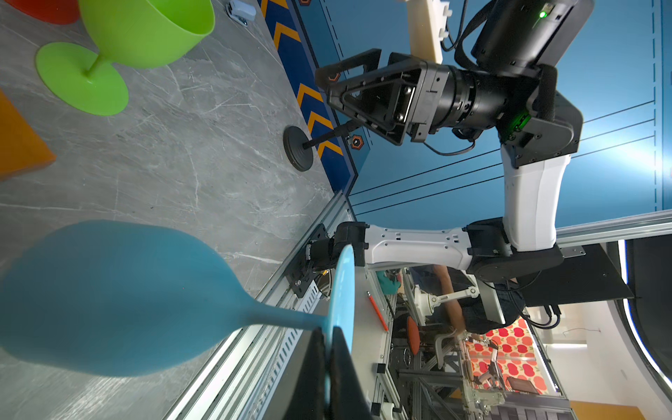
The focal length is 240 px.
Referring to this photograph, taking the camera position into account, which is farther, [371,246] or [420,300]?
[420,300]

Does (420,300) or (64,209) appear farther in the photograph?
(420,300)

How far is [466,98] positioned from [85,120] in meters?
0.410

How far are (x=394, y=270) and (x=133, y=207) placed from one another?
3.080ft

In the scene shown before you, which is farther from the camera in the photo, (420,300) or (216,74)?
(420,300)

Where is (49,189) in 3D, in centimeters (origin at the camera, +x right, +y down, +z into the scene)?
(-26.2, -1.5, 22.2)

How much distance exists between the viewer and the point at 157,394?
259 mm

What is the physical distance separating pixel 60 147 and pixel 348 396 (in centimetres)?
33.7

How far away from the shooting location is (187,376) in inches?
11.31

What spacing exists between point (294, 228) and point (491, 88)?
16.44 inches

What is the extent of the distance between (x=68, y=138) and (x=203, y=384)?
0.306 meters

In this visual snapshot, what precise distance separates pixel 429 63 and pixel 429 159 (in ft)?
1.766

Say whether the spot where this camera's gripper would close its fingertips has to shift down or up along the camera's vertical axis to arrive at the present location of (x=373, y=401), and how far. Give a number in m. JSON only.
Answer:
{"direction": "down", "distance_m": 0.486}

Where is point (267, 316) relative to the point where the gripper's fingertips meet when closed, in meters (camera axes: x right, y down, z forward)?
(-0.024, -0.008, 0.004)

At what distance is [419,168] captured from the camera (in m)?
0.712

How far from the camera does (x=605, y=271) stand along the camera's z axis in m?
0.673

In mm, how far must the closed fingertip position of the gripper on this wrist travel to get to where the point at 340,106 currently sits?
181

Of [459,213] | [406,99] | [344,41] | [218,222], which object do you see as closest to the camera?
[406,99]

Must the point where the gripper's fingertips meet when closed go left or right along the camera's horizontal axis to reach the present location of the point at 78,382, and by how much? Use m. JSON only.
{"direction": "left", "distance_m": 0.223}

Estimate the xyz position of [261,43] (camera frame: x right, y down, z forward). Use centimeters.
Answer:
(-16.6, -37.9, 58.9)

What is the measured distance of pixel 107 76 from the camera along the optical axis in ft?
0.921

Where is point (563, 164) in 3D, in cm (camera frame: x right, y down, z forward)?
(27.7, -4.5, 27.6)

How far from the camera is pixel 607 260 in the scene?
0.679 meters

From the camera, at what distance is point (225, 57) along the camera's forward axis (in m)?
0.467

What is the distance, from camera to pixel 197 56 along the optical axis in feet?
1.338

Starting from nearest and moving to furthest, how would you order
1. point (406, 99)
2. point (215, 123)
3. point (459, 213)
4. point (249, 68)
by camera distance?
point (406, 99) < point (215, 123) < point (249, 68) < point (459, 213)

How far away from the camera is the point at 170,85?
1.154 ft
